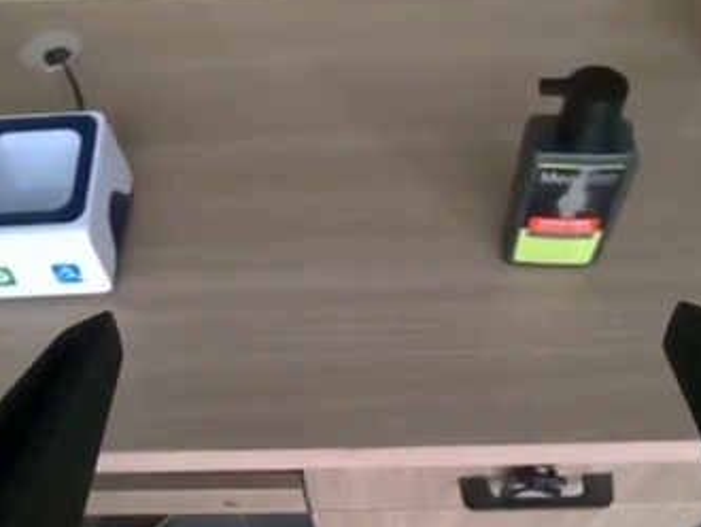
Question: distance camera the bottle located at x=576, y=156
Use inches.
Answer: 15.1 in

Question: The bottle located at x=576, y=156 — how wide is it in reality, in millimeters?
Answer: 65 mm

